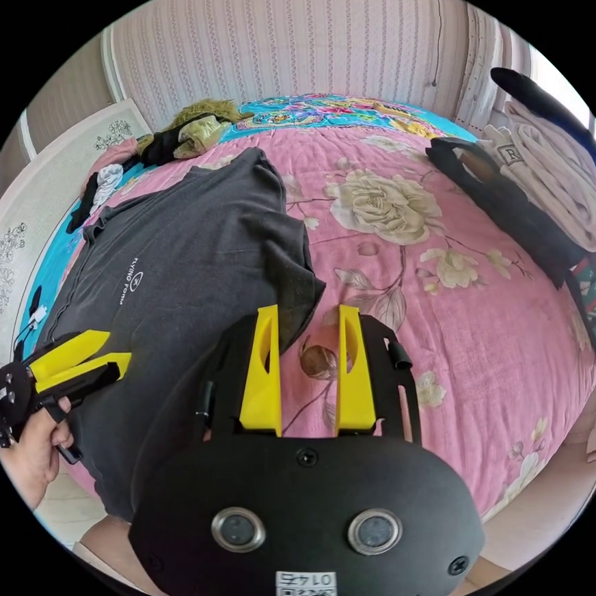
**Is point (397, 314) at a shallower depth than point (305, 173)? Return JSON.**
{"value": true}

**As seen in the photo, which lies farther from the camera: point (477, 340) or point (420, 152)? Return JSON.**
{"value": "point (420, 152)"}

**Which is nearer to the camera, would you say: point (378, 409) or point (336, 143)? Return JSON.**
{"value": "point (378, 409)"}

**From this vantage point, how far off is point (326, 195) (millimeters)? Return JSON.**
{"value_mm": 228}

